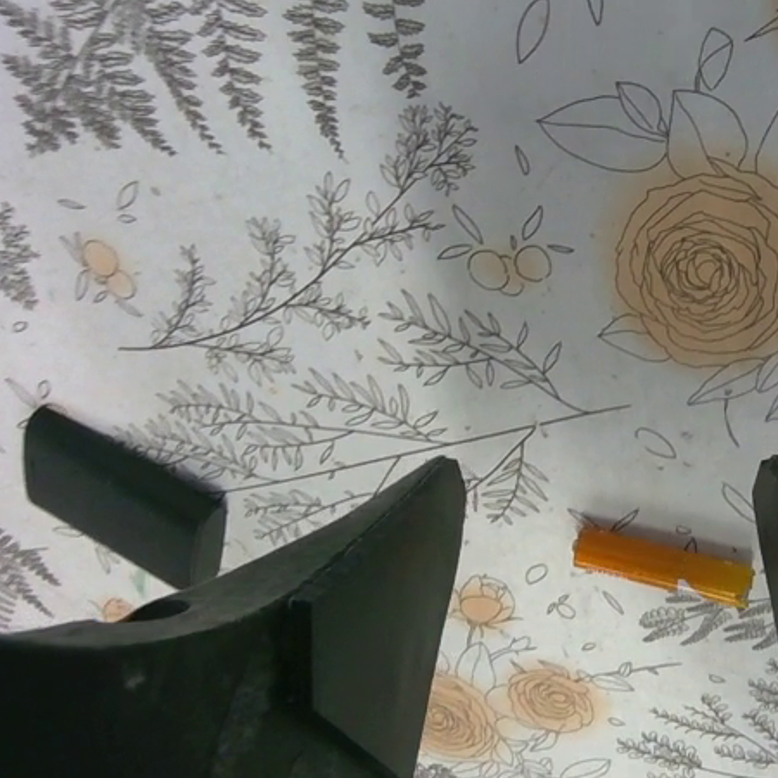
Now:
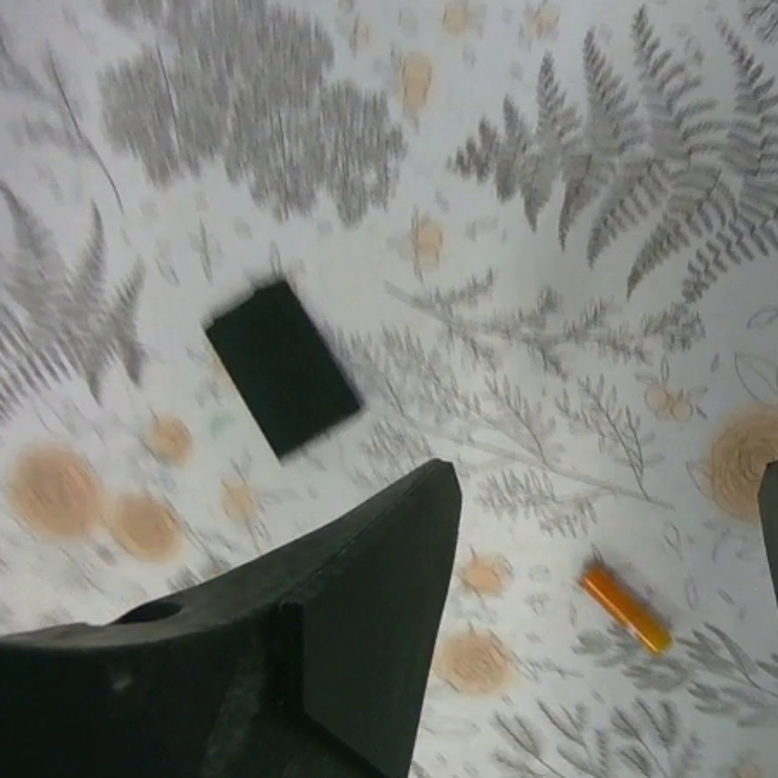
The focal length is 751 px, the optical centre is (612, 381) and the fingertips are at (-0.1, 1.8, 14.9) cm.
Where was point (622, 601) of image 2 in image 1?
[646, 563]
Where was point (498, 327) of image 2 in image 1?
[248, 309]
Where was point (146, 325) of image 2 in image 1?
[11, 528]
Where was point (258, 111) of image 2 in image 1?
out of view
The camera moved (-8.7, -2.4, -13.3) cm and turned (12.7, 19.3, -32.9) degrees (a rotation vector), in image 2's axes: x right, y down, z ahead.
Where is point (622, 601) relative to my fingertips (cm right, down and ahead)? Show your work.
In image 1: (646, 563)
Lens distortion: small
Corrected for the turn = (646, 563) rotated by (-12.7, -19.3, 32.9) degrees = (216, 673)
Shift in x = 216 - 622 = -406 px
Pixels from centre = 216 - 612 = -396 px
Depth = (focal length · move right - pixels from centre · move ahead) / shift = (751 · (-8.7) - (-396) · (-13.3)) / (-406) = (-6533.7 - 5266.8) / (-406) = -11800.5 / (-406) = 29.1 cm
Right of the camera = (x - centre x) · depth / focal length = (622 - 612) · 29.1 / 751 = 0.4 cm
Down from the camera = (y - centre y) · depth / focal length = (601 - 381) · 29.1 / 751 = 8.5 cm
From the fingertips = (right, down, depth) - fingertips = (0.4, 8.5, 29.1) - (-0.1, 1.8, 14.9) = (0.5, 6.7, 14.2) cm
Would the fingertips close on that exact spot? no
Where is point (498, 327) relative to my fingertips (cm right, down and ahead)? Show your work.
In image 1: (248, 309)
Lens distortion: small
Corrected for the turn = (248, 309) rotated by (-12.7, -19.3, 32.9) degrees = (-26, 163)
Shift in x = -26 - 498 = -524 px
Pixels from centre = -26 - 612 = -638 px
Depth = (focal length · move right - pixels from centre · move ahead) / shift = (751 · (-8.7) - (-638) · (-13.3)) / (-524) = (-6533.7 - 8485.4) / (-524) = -15019.1 / (-524) = 28.7 cm
Right of the camera = (x - centre x) · depth / focal length = (498 - 612) · 28.7 / 751 = -4.4 cm
Down from the camera = (y - centre y) · depth / focal length = (327 - 381) · 28.7 / 751 = -2.1 cm
From the fingertips = (right, down, depth) - fingertips = (-4.4, -2.1, 28.7) - (-0.1, 1.8, 14.9) = (-4.3, -3.9, 13.8) cm
Would the fingertips close on that exact spot? no
